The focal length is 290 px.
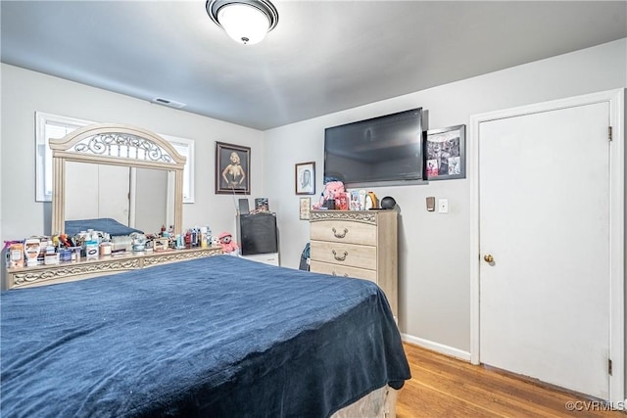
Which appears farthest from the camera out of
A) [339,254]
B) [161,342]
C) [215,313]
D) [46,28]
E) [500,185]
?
[339,254]

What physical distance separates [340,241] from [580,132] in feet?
6.65

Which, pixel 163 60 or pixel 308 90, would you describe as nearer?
pixel 163 60

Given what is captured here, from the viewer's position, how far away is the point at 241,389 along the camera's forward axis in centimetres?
84

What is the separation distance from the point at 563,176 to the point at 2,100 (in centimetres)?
430

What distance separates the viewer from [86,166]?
2566mm

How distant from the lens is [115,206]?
8.93ft

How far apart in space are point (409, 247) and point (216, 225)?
2371 mm

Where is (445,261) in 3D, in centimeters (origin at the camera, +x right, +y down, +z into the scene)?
(121, 49, 265)

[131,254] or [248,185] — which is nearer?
[131,254]

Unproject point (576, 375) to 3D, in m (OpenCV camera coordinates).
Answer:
(1.88, 1.19, 2.06)

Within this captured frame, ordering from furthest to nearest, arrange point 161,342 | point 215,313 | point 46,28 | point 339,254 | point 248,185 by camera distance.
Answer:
point 248,185
point 339,254
point 46,28
point 215,313
point 161,342

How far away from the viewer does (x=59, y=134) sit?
2.54m

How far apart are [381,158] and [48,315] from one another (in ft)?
8.92

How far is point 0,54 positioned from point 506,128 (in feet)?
12.8

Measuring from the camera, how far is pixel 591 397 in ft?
6.57

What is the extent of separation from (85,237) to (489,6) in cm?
333

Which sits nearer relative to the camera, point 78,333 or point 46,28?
point 78,333

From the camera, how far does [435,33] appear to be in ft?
6.12

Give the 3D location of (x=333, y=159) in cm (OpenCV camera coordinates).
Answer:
(24, -59, 338)

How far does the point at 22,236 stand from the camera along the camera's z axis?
92.2 inches

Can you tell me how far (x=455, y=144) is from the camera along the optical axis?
103 inches

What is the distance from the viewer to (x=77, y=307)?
1206mm
